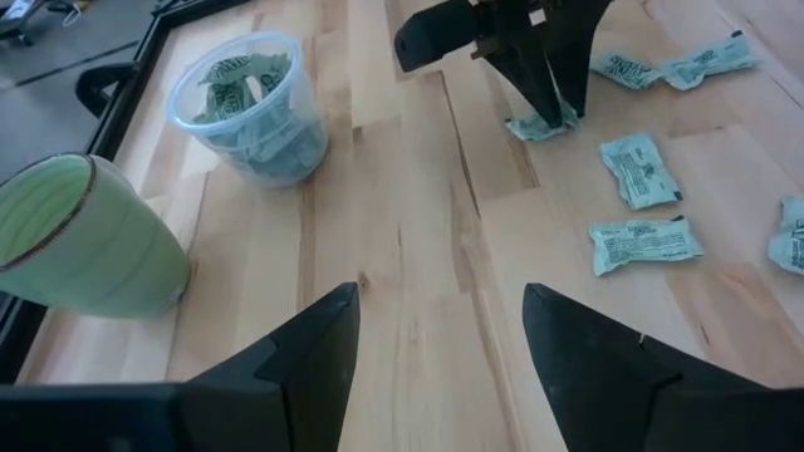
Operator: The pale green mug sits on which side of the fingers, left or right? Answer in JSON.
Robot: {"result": "left"}
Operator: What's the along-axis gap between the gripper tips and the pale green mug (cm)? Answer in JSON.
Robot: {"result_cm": 10.8}
